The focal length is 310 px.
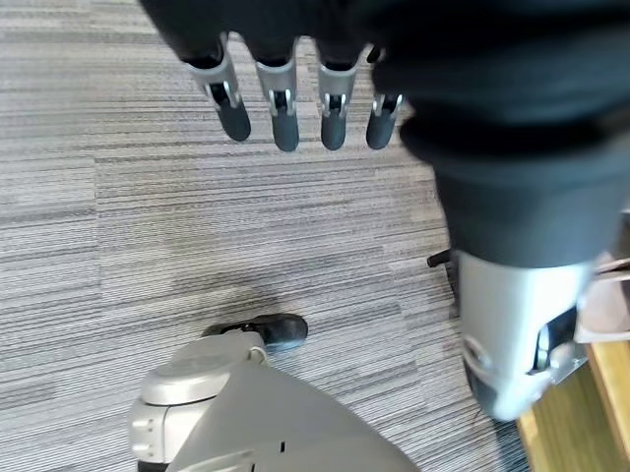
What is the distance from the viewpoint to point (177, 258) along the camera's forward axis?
0.603m

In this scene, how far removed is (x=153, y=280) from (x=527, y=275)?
0.613 metres

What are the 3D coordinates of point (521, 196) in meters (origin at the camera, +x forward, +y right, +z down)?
(0.092, 0.059, -0.017)

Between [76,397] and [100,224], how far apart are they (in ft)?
0.997

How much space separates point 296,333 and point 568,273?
51.0cm

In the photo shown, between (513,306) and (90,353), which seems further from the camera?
(90,353)

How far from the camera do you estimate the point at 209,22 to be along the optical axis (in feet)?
0.322

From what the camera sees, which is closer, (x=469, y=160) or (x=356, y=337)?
(x=469, y=160)

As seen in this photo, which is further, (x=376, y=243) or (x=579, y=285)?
(x=376, y=243)

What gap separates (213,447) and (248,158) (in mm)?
660

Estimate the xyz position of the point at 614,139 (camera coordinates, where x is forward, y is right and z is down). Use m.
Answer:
(0.076, 0.073, -0.028)

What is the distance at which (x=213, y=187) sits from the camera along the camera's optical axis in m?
0.662

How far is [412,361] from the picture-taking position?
66.4cm

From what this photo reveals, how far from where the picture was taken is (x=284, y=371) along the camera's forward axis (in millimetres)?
591

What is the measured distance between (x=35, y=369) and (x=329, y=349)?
49.7 cm

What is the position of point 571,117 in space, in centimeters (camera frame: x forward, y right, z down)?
(7.5, 6.1, -3.3)

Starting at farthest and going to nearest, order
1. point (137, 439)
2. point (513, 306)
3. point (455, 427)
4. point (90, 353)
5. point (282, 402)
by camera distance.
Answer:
1. point (455, 427)
2. point (90, 353)
3. point (137, 439)
4. point (282, 402)
5. point (513, 306)

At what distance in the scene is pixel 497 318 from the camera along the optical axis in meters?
0.128

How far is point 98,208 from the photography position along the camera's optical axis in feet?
1.955

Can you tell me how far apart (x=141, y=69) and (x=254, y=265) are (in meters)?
0.525

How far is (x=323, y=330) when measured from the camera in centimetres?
62.9

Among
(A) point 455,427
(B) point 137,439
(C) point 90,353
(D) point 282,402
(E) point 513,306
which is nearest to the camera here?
(E) point 513,306

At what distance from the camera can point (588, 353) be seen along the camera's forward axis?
458 millimetres
